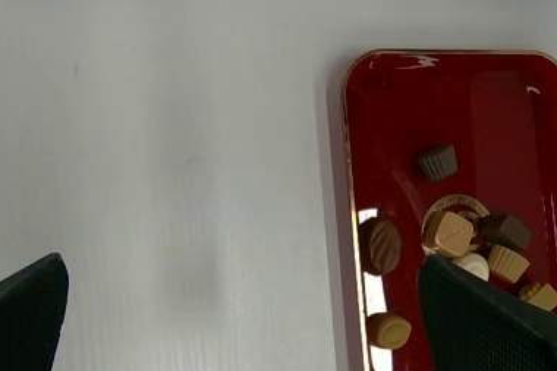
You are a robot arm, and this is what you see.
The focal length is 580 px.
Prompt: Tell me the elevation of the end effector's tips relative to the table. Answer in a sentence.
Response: To bring its tips level with the table, the hand must descend 7.5 in.

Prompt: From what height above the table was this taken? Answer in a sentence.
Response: The camera is 13.3 in above the table.

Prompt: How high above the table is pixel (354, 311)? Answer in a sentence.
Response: Measured up from the table, pixel (354, 311) is at 0.0 in.

